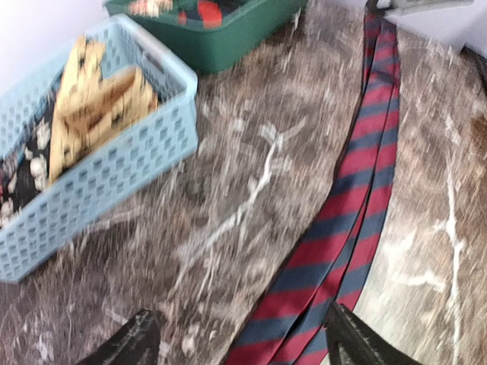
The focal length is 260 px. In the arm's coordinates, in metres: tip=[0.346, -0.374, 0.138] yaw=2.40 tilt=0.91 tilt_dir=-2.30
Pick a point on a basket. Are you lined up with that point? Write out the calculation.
Basket: pixel (146, 150)
Spot straight below the gripper: (245, 316)
Offset right in the picture ≈ -0.081 m
Offset up in the picture ≈ 0.130 m
Picture right, in the arm's axes = (cos(yaw), sin(yaw)) = (cos(2.40), sin(2.40)) = (-0.737, 0.675)
Picture up, in the arm's axes = (-sin(yaw), cos(yaw)) = (-0.675, -0.737)
Move = offset right × picture right + offset up × picture up = -0.081 × (-0.737, 0.675) + 0.130 × (-0.675, -0.737) = (-0.028, -0.150) m
Goal = tip + move = (0.346, -0.374) + (-0.028, -0.150) = (0.318, -0.524) m
Length of the move = √((-0.028)² + (-0.150)²) = 0.153 m
Lined up (within 0.02 m)? 0.153 ≥ 0.02, so no
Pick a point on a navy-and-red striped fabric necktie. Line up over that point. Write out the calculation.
Navy-and-red striped fabric necktie: pixel (327, 269)
Spot straight below the gripper: (245, 316)
Offset right in the picture ≈ 0.069 m
Offset up in the picture ≈ 0.035 m
Picture right, in the arm's axes = (cos(yaw), sin(yaw)) = (cos(2.40), sin(2.40)) = (-0.737, 0.675)
Picture up, in the arm's axes = (-sin(yaw), cos(yaw)) = (-0.675, -0.737)
Move = offset right × picture right + offset up × picture up = 0.069 × (-0.737, 0.675) + 0.035 × (-0.675, -0.737) = (-0.074, 0.021) m
Goal = tip + move = (0.346, -0.374) + (-0.074, 0.021) = (0.272, -0.353) m
Length of the move = √((-0.074)² + 0.021²) = 0.077 m
Lined up before the move (within 0.02 m)? 0.077 ≥ 0.02, so no
